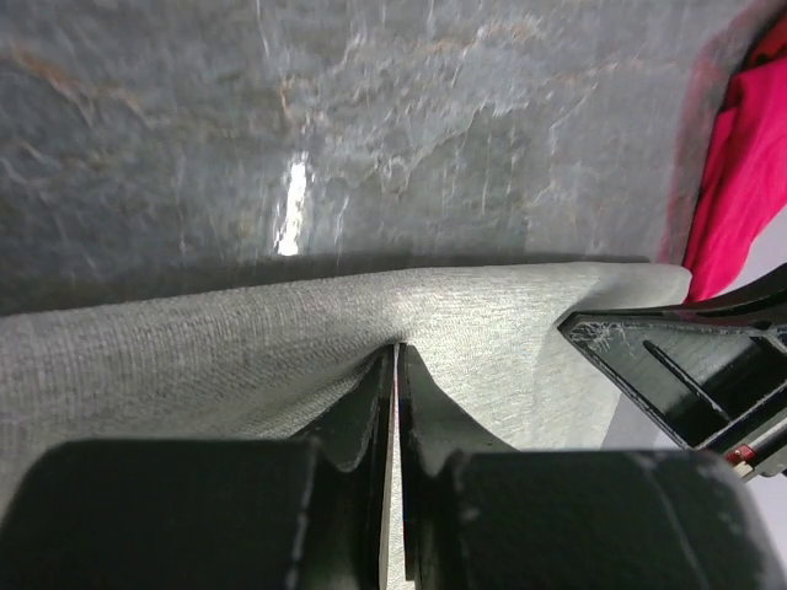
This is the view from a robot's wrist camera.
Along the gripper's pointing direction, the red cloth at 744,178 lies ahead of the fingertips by 223mm.
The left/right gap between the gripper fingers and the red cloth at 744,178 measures 268mm right.
